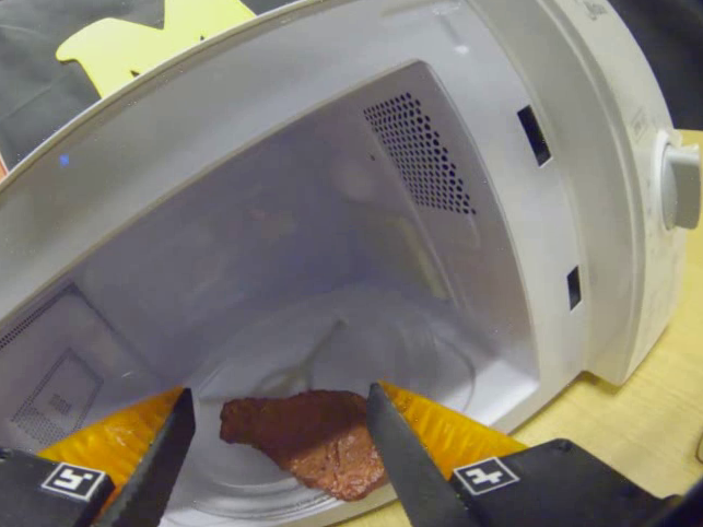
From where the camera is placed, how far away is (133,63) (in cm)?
40.4

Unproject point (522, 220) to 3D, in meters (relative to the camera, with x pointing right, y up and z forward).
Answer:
(0.071, 0.019, 0.130)

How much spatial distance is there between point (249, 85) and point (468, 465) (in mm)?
126

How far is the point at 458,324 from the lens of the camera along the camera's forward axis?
234 mm

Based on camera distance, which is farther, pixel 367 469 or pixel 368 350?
pixel 368 350

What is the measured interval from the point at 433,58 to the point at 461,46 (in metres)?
0.015

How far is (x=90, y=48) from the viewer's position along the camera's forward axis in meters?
0.362

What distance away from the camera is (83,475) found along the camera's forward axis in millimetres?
50

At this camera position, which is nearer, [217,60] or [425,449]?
[217,60]

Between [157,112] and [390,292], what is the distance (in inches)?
10.37

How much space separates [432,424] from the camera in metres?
0.110

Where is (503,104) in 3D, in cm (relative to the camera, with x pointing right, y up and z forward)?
(5.9, 6.3, 10.6)

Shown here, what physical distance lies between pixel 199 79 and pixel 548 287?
0.562 feet

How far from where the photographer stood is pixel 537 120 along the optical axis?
11.3cm

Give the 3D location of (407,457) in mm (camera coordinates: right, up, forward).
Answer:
(22, -69, 95)

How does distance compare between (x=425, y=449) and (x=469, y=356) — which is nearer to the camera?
(x=425, y=449)

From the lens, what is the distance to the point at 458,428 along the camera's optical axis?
0.105m

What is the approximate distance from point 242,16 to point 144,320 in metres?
0.592

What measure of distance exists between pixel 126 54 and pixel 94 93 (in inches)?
3.96

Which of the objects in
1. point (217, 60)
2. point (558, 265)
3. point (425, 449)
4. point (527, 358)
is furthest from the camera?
point (527, 358)

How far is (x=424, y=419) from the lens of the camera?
11.4 cm

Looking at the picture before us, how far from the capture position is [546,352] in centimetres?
17.6

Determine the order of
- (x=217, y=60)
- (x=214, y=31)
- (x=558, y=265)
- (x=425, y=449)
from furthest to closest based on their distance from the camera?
(x=214, y=31), (x=558, y=265), (x=425, y=449), (x=217, y=60)
